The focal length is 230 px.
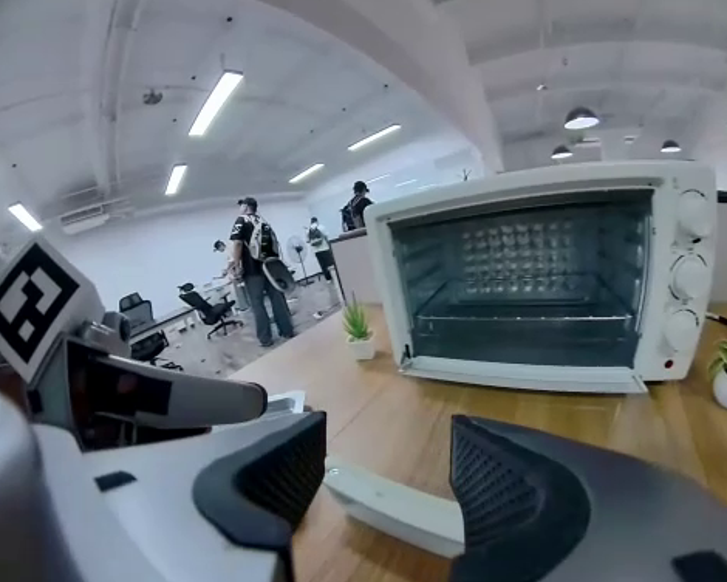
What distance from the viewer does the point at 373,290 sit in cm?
78.8

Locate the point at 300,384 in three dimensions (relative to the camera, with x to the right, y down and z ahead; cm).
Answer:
(-12.1, 17.6, 41.9)

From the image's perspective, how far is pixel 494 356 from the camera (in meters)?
0.29

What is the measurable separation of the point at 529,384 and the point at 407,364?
0.18 meters

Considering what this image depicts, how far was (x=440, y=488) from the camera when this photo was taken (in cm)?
17.0

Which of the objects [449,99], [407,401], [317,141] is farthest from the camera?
[317,141]

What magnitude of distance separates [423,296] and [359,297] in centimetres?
50.5

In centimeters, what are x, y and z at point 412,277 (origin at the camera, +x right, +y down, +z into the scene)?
(7.4, -2.1, 34.8)

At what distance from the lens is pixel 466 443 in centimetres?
7.2

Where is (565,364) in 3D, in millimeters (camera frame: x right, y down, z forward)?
(256, 93, 225)

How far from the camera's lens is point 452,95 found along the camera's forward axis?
1.84 m

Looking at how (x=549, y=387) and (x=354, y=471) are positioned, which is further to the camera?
(x=549, y=387)

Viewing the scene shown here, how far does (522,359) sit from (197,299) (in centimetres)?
383.1

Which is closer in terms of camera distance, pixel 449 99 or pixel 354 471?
pixel 354 471

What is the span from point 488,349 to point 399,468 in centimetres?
20.3

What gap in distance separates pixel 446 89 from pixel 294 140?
3569mm

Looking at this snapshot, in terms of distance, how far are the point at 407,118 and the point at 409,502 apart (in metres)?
5.09

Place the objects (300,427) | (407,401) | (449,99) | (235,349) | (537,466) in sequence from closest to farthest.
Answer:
(537,466) < (300,427) < (407,401) < (449,99) < (235,349)

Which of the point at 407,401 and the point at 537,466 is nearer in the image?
the point at 537,466

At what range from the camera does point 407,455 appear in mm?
218

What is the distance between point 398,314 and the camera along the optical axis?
1.100 ft

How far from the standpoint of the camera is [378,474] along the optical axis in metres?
0.20

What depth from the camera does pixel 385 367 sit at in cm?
40.3
